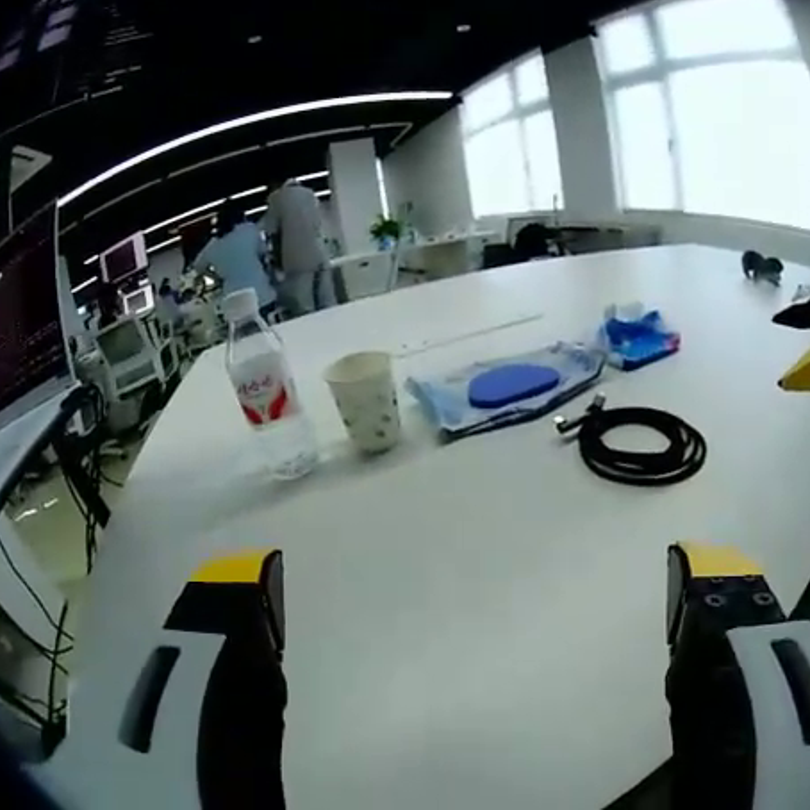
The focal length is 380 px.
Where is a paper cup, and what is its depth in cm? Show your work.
Pixel: (366, 398)
Opposite edges: (335, 408), (397, 399)
Span in the image = sqrt((397 - 335)^2 + (408 - 399)^2) = 63 px
Actual span ≈ 5.7 cm
Distance from the camera = focal length * actual span / span in the image = 380 * 5.7 / 63 = 34.4 cm
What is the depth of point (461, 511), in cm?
26.8
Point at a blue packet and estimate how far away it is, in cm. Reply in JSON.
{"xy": [637, 334], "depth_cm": 48.3}
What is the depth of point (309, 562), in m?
0.234
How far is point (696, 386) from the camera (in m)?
0.375
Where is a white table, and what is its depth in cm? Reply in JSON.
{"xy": [464, 559], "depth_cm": 22.8}
